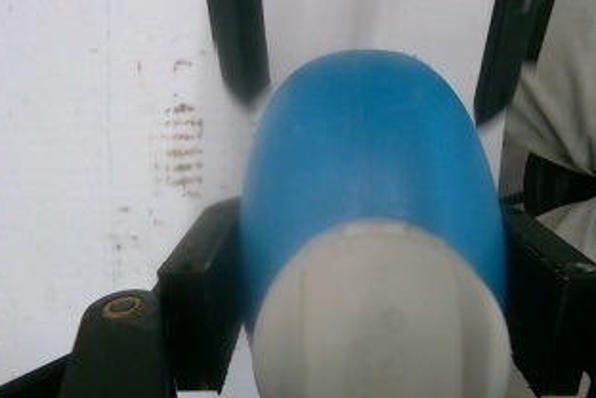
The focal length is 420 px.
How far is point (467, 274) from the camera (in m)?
0.07
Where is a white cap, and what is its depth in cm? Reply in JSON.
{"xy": [383, 345], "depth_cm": 5.8}
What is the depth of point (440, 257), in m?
0.07
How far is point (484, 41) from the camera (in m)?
0.29
